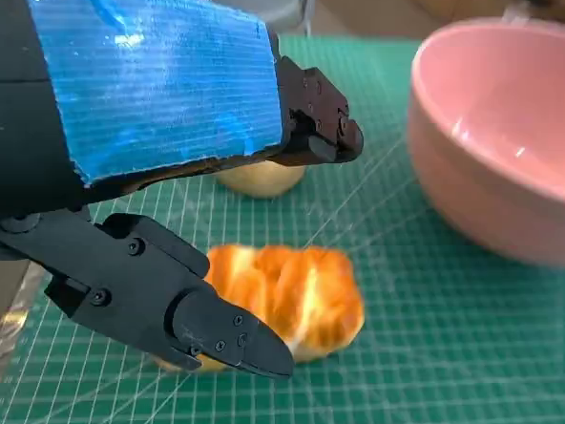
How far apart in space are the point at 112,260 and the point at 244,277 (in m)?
0.110

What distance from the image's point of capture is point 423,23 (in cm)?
199.5

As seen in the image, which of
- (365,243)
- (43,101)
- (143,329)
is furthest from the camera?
(365,243)

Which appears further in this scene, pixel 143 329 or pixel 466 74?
pixel 466 74

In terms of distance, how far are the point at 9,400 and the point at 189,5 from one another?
0.665ft

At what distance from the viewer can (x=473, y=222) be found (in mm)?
212

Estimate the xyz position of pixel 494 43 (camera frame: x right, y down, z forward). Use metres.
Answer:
(0.163, -0.129, 0.284)

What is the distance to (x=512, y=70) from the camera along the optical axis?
0.968 feet

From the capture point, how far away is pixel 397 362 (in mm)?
200

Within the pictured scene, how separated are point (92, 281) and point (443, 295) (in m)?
0.211

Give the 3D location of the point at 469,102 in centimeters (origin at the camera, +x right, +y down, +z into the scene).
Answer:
(14.9, -8.7, 29.7)

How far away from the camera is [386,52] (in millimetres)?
432

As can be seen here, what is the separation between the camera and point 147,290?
81 millimetres

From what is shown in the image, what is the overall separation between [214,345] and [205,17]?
7.1cm

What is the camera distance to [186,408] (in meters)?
0.179

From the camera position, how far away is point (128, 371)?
0.616 ft

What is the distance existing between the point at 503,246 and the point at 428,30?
2.085 meters

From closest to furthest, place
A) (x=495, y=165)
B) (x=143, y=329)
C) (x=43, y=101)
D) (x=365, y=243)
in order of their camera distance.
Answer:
1. (x=43, y=101)
2. (x=143, y=329)
3. (x=495, y=165)
4. (x=365, y=243)

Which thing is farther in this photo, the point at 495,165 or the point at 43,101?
the point at 495,165

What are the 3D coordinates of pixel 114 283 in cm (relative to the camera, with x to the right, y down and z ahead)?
(-3.4, 1.4, 7.6)

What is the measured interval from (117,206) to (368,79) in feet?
0.905

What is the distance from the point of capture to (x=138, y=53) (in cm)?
5.8

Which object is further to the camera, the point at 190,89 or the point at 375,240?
the point at 375,240
